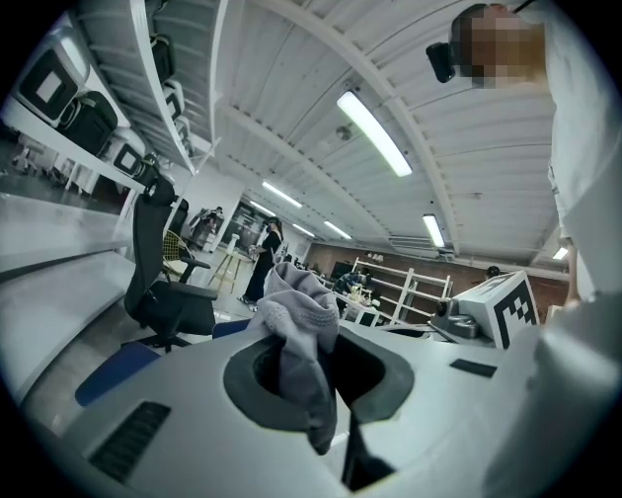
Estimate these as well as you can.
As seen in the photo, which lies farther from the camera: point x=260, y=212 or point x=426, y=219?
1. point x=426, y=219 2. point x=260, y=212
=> 2
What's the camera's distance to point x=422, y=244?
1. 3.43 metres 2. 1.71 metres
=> 1
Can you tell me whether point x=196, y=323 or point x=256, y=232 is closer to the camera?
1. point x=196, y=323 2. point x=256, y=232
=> 1
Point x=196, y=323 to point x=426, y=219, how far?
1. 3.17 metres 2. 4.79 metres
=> 1
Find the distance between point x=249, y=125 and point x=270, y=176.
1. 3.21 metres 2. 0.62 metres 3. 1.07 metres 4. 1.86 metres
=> 4
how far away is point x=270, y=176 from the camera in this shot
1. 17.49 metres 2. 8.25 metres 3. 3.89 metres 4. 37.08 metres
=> 3
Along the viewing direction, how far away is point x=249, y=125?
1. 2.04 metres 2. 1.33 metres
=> 1
